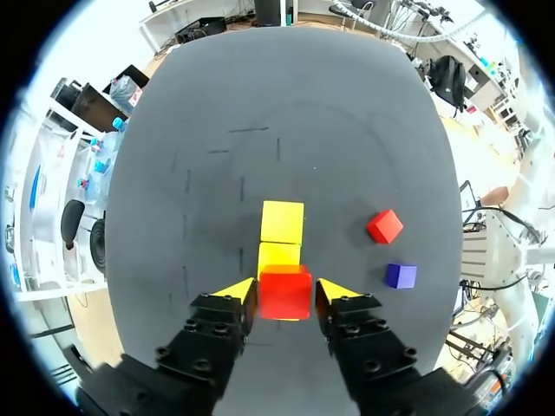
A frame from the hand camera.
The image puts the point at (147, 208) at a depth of 22.8 cm.
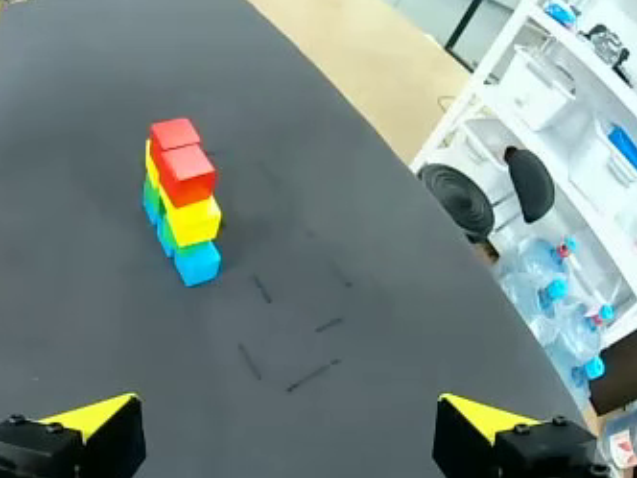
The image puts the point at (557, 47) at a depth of 148.7 cm.
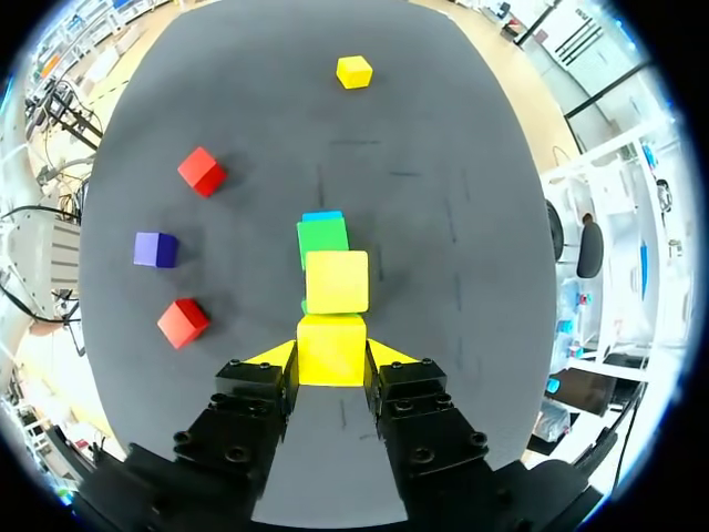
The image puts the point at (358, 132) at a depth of 21.7 cm.
